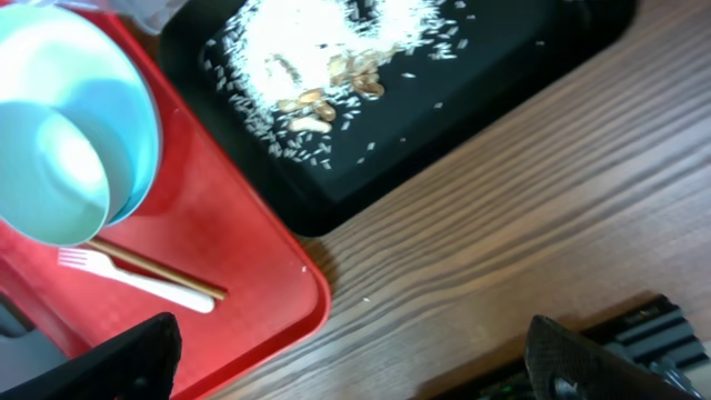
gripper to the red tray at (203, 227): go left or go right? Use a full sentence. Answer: To reach the red tray at (203, 227), the hand has to go left.
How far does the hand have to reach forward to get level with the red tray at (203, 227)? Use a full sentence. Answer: Only counting the approach direction, the red tray at (203, 227) is forward of the fingertip plane by 22.0 cm.
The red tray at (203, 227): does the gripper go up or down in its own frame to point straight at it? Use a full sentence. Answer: In gripper coordinates, pointing straight at the red tray at (203, 227) requires the gripper to move down.
